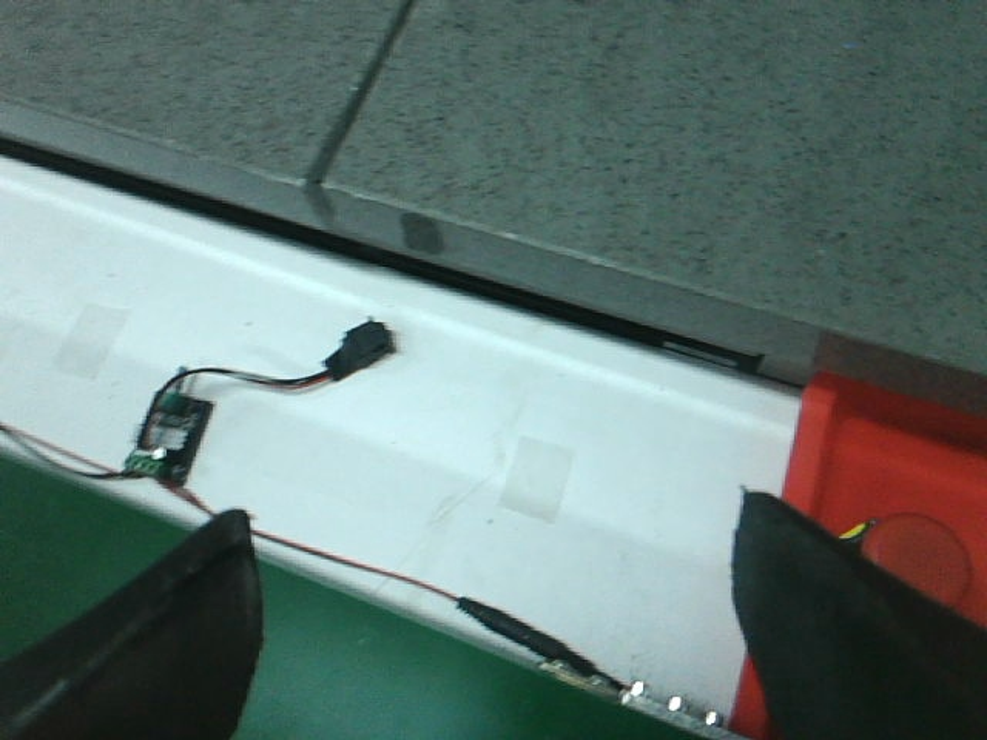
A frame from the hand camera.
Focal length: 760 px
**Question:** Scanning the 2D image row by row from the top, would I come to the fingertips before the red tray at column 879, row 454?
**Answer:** No.

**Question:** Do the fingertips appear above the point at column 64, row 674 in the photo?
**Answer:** Yes.

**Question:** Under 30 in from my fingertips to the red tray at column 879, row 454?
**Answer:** Yes.

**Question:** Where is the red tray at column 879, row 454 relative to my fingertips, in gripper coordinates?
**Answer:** Right: 7.5 in, then down: 4.3 in, then forward: 9.5 in.

